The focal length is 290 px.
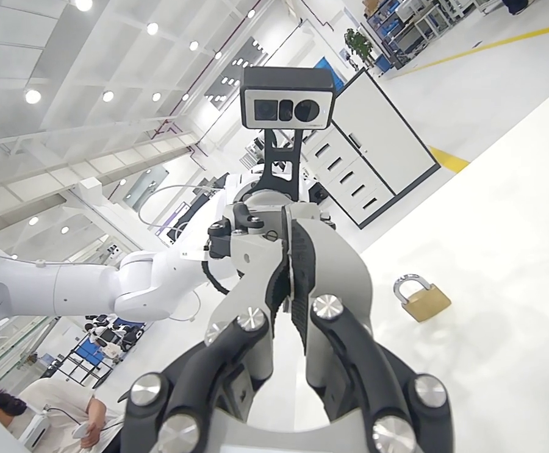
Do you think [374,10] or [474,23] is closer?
[474,23]

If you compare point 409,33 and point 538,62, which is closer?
point 538,62

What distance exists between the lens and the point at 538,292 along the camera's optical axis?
0.249 metres

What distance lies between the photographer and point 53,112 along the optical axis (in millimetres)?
4250

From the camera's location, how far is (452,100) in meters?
3.029

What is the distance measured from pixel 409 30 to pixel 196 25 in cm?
390.6

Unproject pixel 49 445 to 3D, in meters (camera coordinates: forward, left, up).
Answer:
(1.083, 0.936, -0.906)

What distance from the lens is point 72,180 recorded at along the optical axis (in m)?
5.125

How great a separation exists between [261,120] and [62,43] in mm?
4682

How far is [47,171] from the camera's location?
497.2 cm

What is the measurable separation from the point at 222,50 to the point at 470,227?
23.124 ft

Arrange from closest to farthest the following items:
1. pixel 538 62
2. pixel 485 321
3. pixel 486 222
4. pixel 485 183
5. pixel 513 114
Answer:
pixel 485 321 < pixel 486 222 < pixel 485 183 < pixel 513 114 < pixel 538 62

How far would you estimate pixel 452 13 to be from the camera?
510.3 centimetres

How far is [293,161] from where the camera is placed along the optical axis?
10.78 inches

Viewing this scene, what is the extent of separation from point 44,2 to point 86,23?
2.233ft

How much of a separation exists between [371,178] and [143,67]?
487.6 centimetres

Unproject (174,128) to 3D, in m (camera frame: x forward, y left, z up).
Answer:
(6.776, 2.284, 2.263)

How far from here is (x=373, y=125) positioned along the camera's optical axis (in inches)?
80.65

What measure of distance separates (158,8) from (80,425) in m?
5.311

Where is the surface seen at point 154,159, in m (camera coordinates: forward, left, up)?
(6.403, 2.593, 1.477)

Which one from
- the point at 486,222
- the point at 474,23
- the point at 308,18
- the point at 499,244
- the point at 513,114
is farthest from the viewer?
the point at 308,18

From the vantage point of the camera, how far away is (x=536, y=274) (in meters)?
0.263
